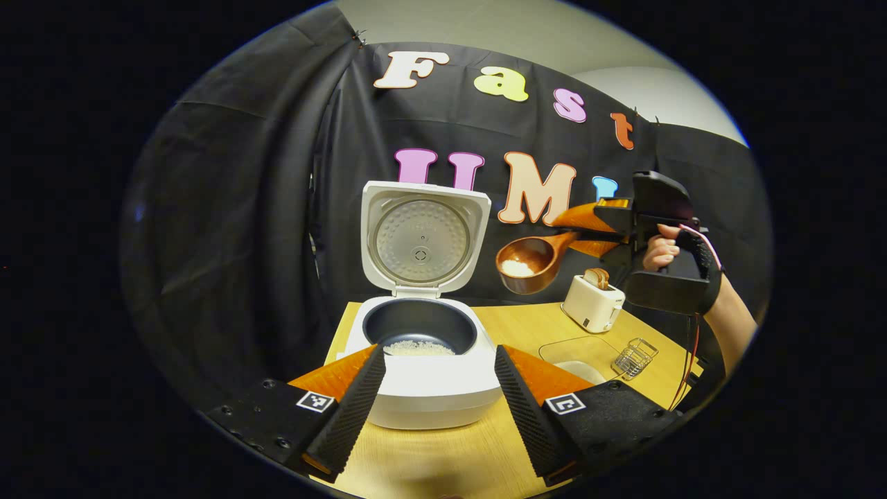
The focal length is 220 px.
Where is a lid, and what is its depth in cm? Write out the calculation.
Pixel: (423, 219)
Opposite edges: (361, 236), (480, 245)
Size in the image = √((480 − 361)² + (245 − 236)²) = 119 px
Actual size ≈ 22.5 cm
Depth = focal length × actual size / size in the image = 220 × 22.5 / 119 = 41.6 cm
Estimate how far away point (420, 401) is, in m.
0.19
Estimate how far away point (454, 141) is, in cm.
67.2
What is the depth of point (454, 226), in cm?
40.0
